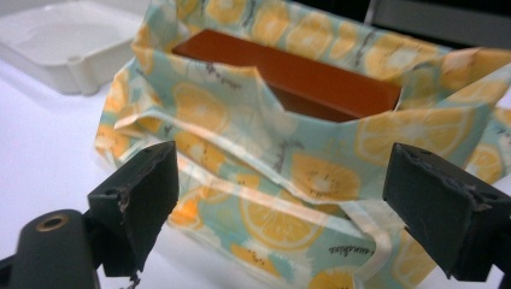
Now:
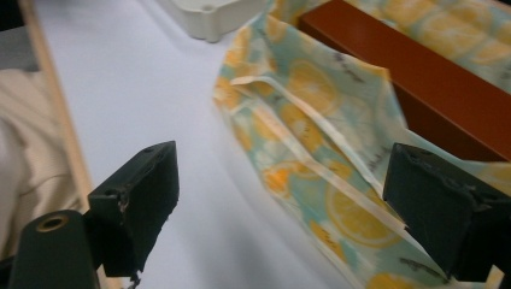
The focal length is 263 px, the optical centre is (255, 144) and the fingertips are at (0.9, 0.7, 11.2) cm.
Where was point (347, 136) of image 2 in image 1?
[246, 146]
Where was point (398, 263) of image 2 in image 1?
[329, 255]
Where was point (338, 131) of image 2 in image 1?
[235, 144]
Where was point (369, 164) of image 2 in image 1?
[274, 166]
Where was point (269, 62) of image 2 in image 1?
[151, 96]
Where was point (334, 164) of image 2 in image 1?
[240, 177]
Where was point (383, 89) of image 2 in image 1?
[258, 86]
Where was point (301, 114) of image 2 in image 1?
[196, 138]
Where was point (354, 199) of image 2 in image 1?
[269, 205]
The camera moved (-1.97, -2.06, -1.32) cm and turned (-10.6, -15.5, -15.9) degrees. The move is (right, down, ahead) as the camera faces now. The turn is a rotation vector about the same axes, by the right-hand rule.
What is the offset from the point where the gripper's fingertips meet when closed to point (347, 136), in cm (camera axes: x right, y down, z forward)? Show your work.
Same point in image 1: (246, 146)
Lens distortion: small
Without the rotation = (246, 146) rotated by (10.6, 15.5, 15.9) degrees = (325, 104)
Shift in y = 104 − 136 = -32 px
Pixels from centre = 104 − 144 = -40 px
Depth = (focal length × move down − pixels from centre × move ahead) ÷ shift = (263 × (-2.06) − (-40) × (-1.32)) ÷ (-32) = (-541.78 − 52.8) ÷ (-32) = -594.58 ÷ (-32) = 18.6 cm
Right of the camera = (x − centre x) × depth ÷ focal length = (347 − 255) × 18.6 ÷ 263 = 6.5 cm
Down from the camera = (y − centre y) × depth ÷ focal length = (136 − 144) × 18.6 ÷ 263 = -0.6 cm
Offset = (right, down, depth) − fingertips = (6.5, -0.6, 18.6) − (0.9, 0.7, 11.2) = (5.6, -1.3, 7.4) cm
Is that point where the fingertips would close? no
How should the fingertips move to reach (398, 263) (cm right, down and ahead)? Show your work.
Same point in image 1: (329, 255)
Lens distortion: small
Without the rotation = (329, 255) rotated by (10.6, 15.5, 15.9) degrees = (375, 236)
Shift in y = 236 − 263 = -27 px
Pixels from centre = 236 − 144 = 92 px
Depth = (focal length × move down − pixels from centre × move ahead) ÷ shift = (263 × (-2.06) − 92 × (-1.32)) ÷ (-27) = (-541.78 − (-121.44)) ÷ (-27) = -420.34 ÷ (-27) = 15.6 cm
Right of the camera = (x − centre x) × depth ÷ focal length = (398 − 255) × 15.6 ÷ 263 = 8.5 cm
Down from the camera = (y − centre y) × depth ÷ focal length = (263 − 144) × 15.6 ÷ 263 = 7.1 cm
Offset = (right, down, depth) − fingertips = (8.5, 7.1, 15.6) − (0.9, 0.7, 11.2) = (7.6, 6.4, 4.4) cm
Is that point where the fingertips would close? no
